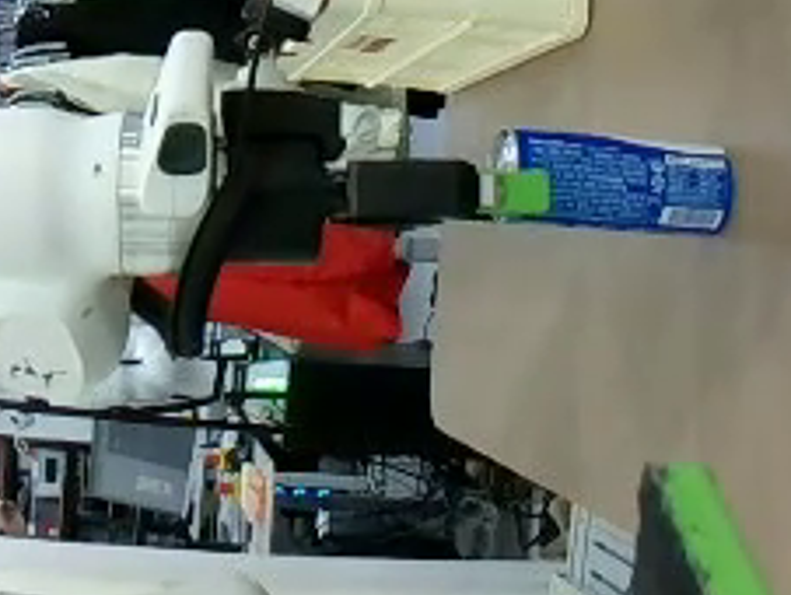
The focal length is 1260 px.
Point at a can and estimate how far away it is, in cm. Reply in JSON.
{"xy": [600, 183], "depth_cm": 66.7}
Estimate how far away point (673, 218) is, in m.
0.682
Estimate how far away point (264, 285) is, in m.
2.186
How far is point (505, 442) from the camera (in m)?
1.021
